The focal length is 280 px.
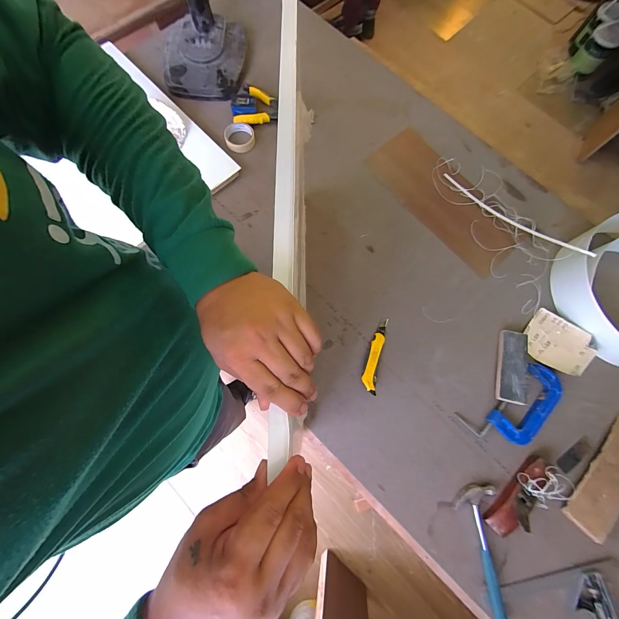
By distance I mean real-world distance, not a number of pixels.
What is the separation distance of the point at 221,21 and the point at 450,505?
150.4cm

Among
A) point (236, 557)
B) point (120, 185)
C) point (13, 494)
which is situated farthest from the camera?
point (120, 185)

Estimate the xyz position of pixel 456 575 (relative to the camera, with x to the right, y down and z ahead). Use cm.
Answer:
(31.2, 56.5, 58.3)

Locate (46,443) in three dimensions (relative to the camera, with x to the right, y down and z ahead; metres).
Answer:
(-0.151, 0.077, 0.158)

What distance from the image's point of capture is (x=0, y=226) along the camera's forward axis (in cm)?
15.4

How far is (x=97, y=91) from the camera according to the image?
224 millimetres

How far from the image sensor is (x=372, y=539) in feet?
3.593

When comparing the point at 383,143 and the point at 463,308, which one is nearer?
the point at 463,308

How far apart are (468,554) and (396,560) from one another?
676mm

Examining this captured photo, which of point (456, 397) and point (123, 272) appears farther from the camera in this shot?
point (456, 397)

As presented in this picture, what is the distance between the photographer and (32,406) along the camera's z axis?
154mm

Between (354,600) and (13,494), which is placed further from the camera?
(354,600)

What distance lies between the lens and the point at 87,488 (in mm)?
205

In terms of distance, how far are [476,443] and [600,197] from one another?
70.82 inches

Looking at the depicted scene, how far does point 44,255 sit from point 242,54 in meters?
1.053

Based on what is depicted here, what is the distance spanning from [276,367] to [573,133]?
7.785ft

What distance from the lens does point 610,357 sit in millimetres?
688

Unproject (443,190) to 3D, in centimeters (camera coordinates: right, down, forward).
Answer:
(39.9, -35.5, 82.1)

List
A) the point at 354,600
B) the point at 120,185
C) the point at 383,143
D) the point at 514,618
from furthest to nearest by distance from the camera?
the point at 354,600
the point at 383,143
the point at 514,618
the point at 120,185

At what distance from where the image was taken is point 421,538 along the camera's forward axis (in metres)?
0.598

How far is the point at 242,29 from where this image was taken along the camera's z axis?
2.943 ft

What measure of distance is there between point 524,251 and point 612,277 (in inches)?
10.55

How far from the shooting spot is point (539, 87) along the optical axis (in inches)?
64.16
